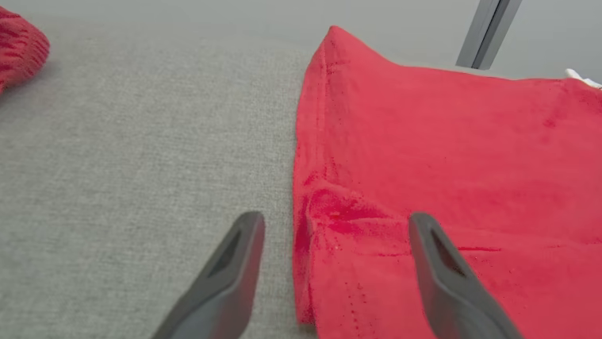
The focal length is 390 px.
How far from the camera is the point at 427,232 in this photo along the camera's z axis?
0.091 m

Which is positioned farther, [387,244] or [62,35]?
[62,35]

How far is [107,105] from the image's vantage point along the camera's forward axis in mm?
226

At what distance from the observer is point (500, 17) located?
0.585 metres

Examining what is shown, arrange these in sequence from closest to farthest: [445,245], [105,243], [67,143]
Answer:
[445,245] → [105,243] → [67,143]

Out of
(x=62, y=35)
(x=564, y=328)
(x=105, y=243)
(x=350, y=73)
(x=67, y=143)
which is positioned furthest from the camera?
(x=62, y=35)

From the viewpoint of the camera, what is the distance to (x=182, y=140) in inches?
8.15

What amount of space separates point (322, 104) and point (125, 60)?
133 millimetres

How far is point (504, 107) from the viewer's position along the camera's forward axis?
258 millimetres

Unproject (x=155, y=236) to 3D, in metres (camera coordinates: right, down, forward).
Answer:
(-0.057, 0.027, 0.159)

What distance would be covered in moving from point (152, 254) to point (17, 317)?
45 mm

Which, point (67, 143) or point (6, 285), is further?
point (67, 143)

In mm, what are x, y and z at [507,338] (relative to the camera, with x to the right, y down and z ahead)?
(36, 30, 62)

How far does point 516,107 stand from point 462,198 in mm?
120

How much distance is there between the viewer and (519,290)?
0.142 metres

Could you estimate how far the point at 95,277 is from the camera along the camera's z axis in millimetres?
144

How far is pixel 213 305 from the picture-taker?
0.076 meters

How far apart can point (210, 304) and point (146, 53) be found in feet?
0.797

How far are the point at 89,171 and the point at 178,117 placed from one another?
55 millimetres

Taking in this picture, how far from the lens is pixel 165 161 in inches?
7.61

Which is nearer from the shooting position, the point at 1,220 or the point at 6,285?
the point at 6,285

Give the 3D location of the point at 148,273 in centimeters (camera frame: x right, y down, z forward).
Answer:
(-5.5, 3.8, 14.6)

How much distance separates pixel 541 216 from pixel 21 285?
22.1 centimetres
